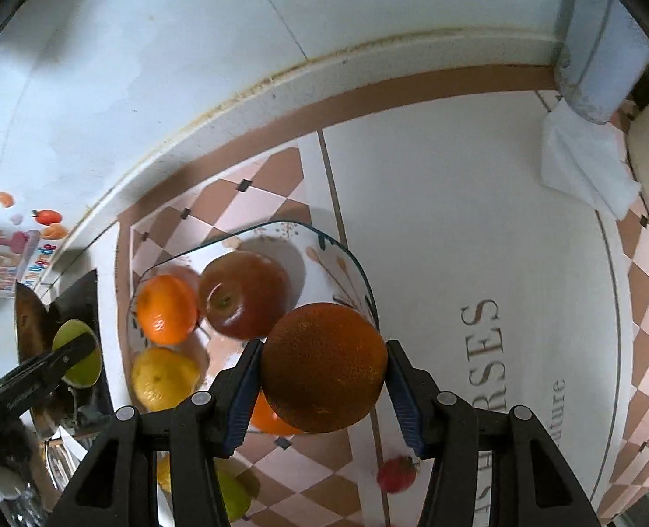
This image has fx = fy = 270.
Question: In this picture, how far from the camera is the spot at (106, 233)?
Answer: 14 inches.

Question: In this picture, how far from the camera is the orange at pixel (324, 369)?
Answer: 3 inches.

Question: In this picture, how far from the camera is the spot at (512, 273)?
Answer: 6 inches.

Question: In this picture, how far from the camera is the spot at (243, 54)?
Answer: 7 inches.

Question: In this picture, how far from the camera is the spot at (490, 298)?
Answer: 6 inches.

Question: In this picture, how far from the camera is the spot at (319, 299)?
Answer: 8 inches.

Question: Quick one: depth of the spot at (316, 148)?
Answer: 9 inches.

